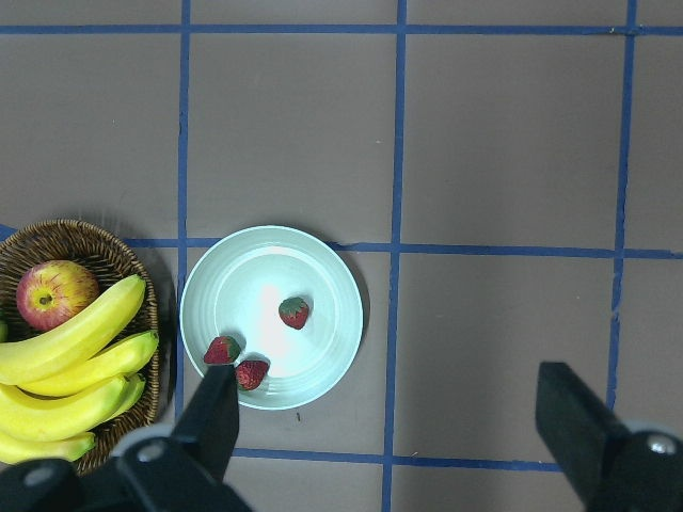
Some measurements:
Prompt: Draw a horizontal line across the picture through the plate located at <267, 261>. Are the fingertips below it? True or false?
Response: True

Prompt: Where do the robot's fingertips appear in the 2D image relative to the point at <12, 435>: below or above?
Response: Above

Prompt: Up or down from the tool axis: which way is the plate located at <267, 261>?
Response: Down

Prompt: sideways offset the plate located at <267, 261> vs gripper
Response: Left by 110 mm

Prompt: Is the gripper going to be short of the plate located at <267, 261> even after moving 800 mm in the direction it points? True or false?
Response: False

